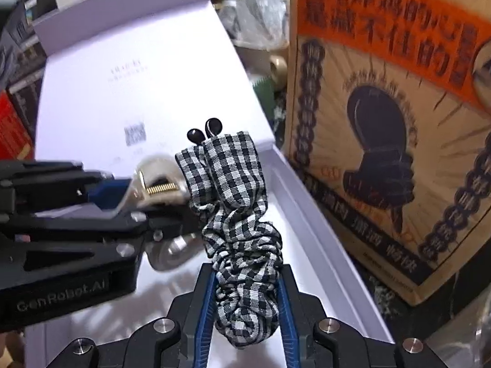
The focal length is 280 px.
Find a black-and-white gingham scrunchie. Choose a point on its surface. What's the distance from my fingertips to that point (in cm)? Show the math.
Where the fingertips would meet: pixel (248, 274), depth ≈ 12.9 cm
Black-and-white gingham scrunchie: pixel (222, 169), depth ≈ 11.2 cm
Forward = object depth - fingertip depth = 11.2 - 12.9 = -1.7 cm
Right of the fingertips ≈ -1.0 cm
Down from the fingertips ≈ -4.8 cm
Straight-line distance = sqrt(forward^2 + right^2 + down^2) = sqrt((-1.7)^2 + (-1.0)^2 + (-4.8)^2) = 5.2 cm
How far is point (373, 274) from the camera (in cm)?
20.0
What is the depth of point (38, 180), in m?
0.120
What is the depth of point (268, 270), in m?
0.103
